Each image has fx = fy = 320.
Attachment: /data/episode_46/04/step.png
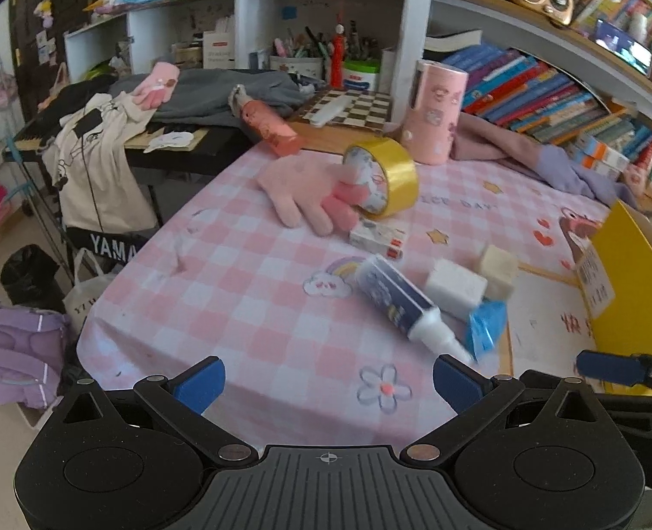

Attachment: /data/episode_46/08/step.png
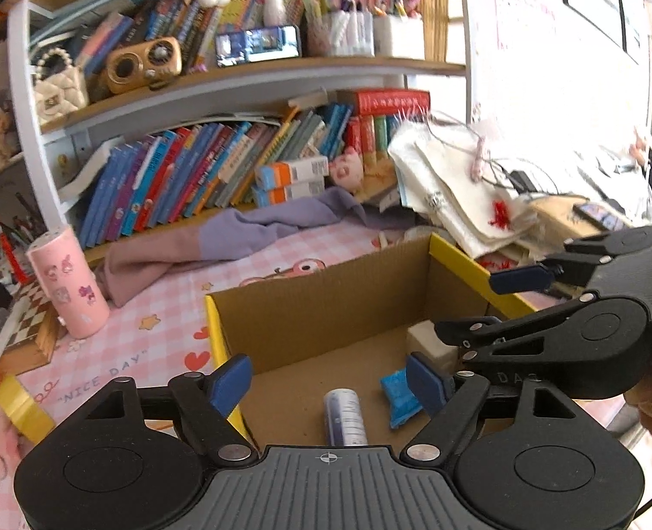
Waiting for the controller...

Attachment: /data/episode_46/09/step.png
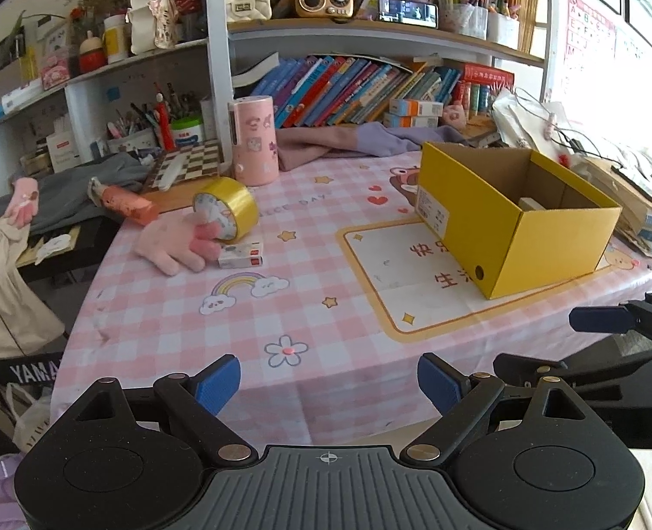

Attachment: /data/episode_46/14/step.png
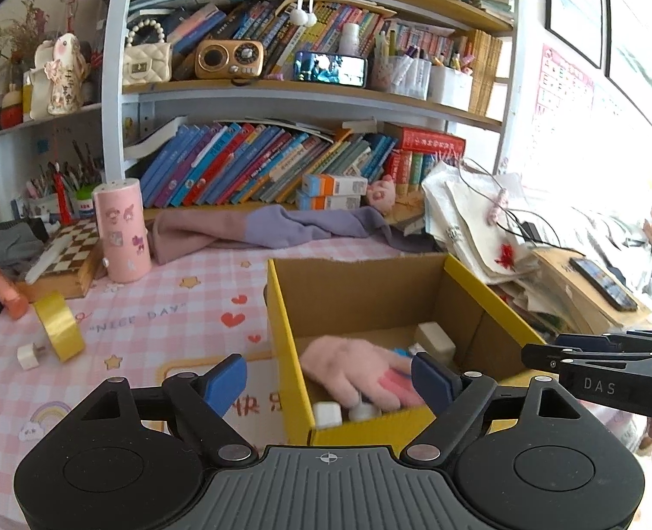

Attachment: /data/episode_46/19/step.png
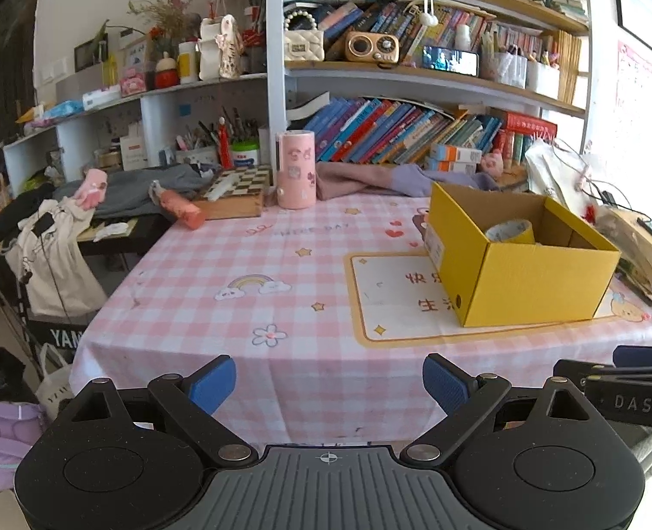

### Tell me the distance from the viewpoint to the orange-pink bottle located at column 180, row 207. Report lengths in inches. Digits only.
23.3

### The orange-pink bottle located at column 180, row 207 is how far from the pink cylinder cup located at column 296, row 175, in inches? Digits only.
9.5

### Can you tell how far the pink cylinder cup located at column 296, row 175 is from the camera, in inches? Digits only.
25.4

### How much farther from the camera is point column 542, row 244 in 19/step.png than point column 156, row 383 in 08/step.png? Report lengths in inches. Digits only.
7.0

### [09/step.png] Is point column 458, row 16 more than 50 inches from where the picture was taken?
no

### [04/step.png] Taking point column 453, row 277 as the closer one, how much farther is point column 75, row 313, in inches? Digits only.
22.9

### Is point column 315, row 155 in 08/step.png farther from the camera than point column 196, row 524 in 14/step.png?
yes

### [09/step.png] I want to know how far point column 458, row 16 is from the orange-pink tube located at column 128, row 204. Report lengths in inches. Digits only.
33.5

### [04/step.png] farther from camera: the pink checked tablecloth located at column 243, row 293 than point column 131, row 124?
no

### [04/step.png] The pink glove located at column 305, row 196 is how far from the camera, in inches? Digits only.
13.8

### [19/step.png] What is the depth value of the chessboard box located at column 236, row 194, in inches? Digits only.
25.1

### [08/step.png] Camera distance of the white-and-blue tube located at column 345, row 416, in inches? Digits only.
9.7

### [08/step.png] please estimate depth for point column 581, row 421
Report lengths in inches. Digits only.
2.1

